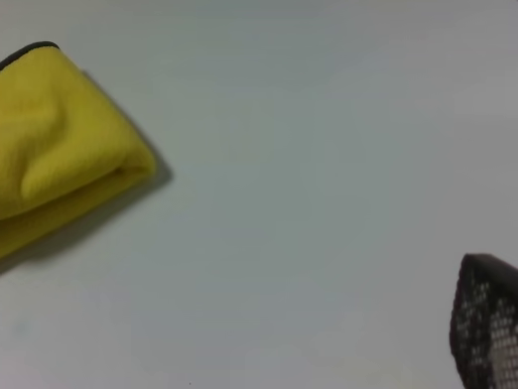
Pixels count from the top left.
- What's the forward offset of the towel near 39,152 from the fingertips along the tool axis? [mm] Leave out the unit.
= 281
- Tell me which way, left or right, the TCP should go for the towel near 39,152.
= left
